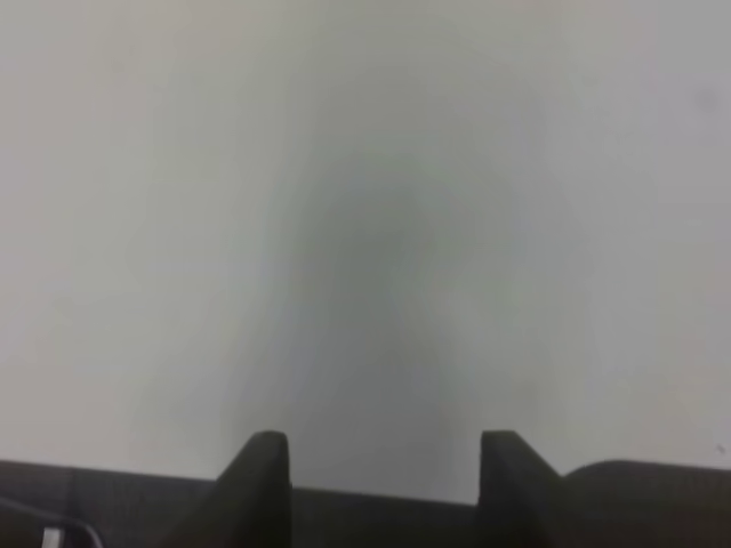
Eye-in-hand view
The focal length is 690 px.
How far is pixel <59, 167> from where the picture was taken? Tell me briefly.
I'd say 12.5 inches.
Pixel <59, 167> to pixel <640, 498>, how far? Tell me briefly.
About 11.5 inches.
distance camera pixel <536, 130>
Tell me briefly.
Depth: 12.4 inches.
